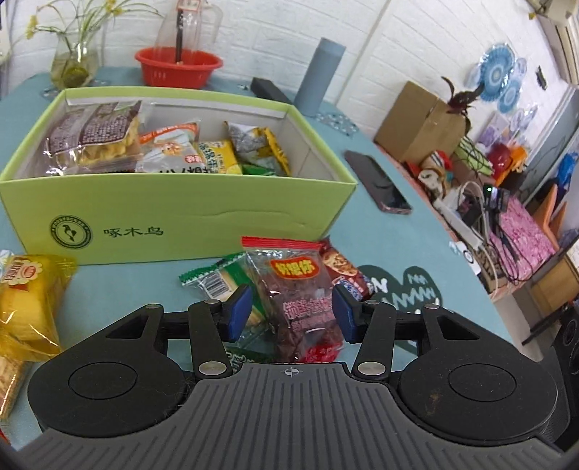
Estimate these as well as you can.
Question: Farther one, the spot at pixel (186,93) or the spot at pixel (476,282)?
[A] the spot at pixel (186,93) [B] the spot at pixel (476,282)
Answer: B

Question: In this picture, how far from the camera is the spot at pixel (499,332)?
[A] 31cm [B] 13cm [C] 20cm [D] 47cm
Answer: A

Question: does the spot at pixel (339,33) exceed 100cm in distance from the camera
[A] No [B] Yes
Answer: A

